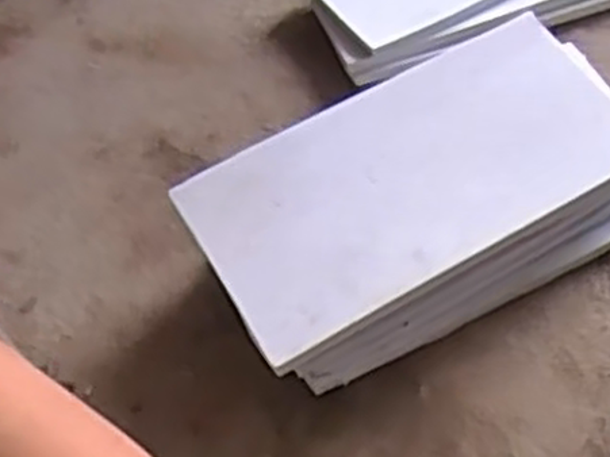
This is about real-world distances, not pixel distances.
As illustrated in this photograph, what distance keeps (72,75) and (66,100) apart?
0.090 ft

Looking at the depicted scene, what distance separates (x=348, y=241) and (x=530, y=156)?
12.8cm

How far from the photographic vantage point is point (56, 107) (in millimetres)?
780

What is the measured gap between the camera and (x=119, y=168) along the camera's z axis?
0.74 metres

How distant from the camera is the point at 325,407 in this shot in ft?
1.96

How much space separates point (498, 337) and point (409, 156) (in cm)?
13.4

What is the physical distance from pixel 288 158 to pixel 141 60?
23.6 centimetres

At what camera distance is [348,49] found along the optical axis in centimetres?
73.6

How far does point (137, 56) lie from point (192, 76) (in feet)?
0.18

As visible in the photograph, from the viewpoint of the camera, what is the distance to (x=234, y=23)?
31.67 inches

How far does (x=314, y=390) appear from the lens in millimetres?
594

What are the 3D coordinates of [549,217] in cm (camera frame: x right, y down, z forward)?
(15.3, -0.7, 57.1)

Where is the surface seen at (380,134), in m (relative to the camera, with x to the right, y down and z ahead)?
(0.051, -0.063, 0.619)

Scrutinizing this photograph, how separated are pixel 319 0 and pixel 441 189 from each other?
265 millimetres

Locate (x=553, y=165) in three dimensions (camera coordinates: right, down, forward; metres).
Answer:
(0.156, -0.040, 0.574)

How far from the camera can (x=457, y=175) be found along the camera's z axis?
0.59m

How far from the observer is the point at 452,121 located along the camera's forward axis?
610mm

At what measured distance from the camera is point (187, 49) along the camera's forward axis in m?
0.79
